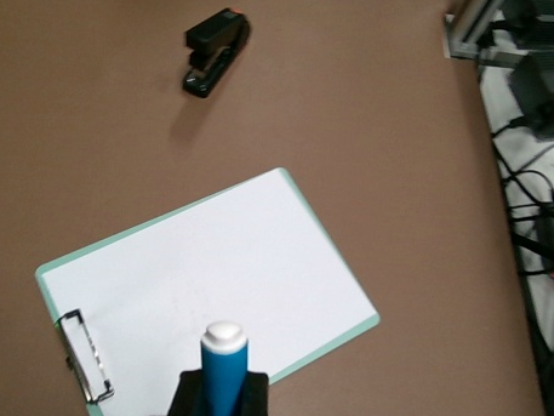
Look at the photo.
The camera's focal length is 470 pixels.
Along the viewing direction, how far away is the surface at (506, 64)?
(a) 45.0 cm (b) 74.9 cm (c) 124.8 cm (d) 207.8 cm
(b) 74.9 cm
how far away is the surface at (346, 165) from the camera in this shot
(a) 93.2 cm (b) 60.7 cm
(b) 60.7 cm
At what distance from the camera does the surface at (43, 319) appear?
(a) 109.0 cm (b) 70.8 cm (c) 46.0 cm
(c) 46.0 cm
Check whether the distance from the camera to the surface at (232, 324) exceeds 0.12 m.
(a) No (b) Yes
(b) Yes
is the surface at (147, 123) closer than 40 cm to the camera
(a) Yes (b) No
(b) No
